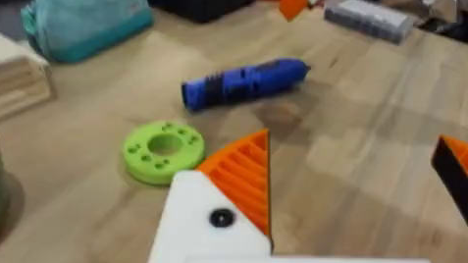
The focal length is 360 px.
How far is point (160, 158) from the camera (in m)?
0.377
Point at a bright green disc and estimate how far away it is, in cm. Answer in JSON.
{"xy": [164, 146], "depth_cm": 41.5}
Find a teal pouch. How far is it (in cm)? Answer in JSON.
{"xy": [89, 11], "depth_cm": 55.1}
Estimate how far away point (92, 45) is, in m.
0.560
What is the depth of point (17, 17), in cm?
125.8
